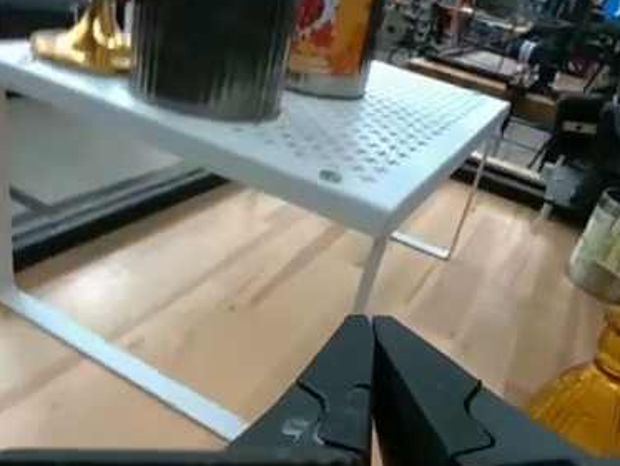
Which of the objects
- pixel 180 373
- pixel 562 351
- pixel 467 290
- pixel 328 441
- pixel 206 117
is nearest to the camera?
pixel 328 441

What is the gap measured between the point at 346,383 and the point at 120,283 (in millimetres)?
346

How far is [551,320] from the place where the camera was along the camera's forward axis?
46.4cm

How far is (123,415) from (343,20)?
0.251 metres

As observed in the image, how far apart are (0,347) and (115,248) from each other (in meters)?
0.133

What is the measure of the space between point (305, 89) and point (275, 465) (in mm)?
316

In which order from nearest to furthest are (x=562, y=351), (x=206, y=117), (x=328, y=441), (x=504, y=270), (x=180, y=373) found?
1. (x=328, y=441)
2. (x=206, y=117)
3. (x=180, y=373)
4. (x=562, y=351)
5. (x=504, y=270)

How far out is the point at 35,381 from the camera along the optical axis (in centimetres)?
29.3

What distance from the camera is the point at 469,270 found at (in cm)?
51.9

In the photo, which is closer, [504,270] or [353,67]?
[353,67]

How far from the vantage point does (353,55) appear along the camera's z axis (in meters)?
0.330

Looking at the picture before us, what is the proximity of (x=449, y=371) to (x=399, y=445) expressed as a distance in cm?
1.3

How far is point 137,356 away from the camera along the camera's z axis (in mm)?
326

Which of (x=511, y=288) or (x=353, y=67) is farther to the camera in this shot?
(x=511, y=288)

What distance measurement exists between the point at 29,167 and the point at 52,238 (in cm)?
236.8

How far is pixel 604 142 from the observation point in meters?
0.509

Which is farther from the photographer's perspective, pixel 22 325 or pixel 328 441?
pixel 22 325

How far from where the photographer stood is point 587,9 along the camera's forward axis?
1.755 meters

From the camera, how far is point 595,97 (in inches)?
20.38

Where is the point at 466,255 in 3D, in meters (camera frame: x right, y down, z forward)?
(0.160, 0.023, 0.548)

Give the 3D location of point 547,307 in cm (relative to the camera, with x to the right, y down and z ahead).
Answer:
(21.8, 6.8, 48.4)

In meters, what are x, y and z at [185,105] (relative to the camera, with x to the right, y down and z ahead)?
(-0.056, -0.057, 0.247)

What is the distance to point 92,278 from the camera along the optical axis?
0.390m
